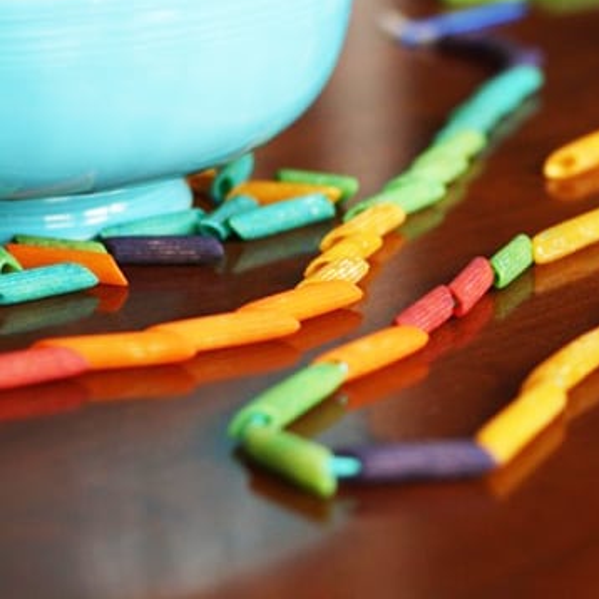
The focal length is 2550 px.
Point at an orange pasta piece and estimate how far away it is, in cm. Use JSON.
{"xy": [126, 348], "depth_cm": 67.7}
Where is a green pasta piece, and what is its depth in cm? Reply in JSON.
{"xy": [290, 397], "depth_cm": 64.9}
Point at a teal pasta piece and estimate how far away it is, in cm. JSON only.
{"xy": [281, 216], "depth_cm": 78.1}
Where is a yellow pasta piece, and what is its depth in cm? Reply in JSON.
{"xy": [231, 328], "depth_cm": 69.0}
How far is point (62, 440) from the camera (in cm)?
64.1
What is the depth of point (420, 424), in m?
0.65
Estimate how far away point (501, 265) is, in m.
0.74
